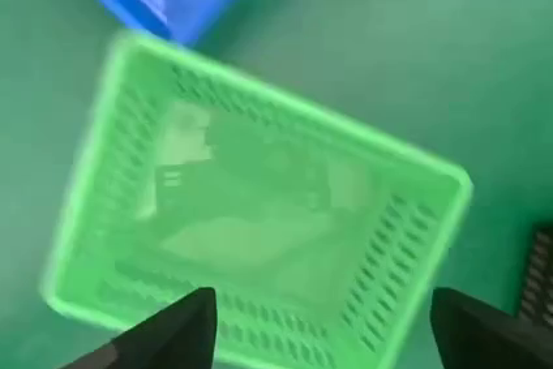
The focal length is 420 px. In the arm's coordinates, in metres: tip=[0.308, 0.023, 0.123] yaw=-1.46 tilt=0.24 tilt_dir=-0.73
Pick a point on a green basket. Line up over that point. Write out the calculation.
Green basket: pixel (248, 197)
Going straight down, the gripper lands at: (264, 227)
Offset right in the picture: about -0.008 m
Offset up in the picture: about 0.016 m
Picture right, in the arm's axes = (cos(yaw), sin(yaw)) = (cos(-1.46), sin(-1.46)) = (0.111, -0.994)
Picture up, in the arm's axes = (-sin(yaw), cos(yaw)) = (0.994, 0.111)
Move = offset right * picture right + offset up * picture up = -0.008 * (0.111, -0.994) + 0.016 * (0.994, 0.111) = (0.015, 0.010) m
Goal = tip + move = (0.308, 0.023) + (0.015, 0.010) = (0.323, 0.033) m
Distance to move = sqrt(0.015^2 + 0.010^2) = 0.018 m
Lined up before moving (within 0.02 m)? 0.018 < 0.02, so yes
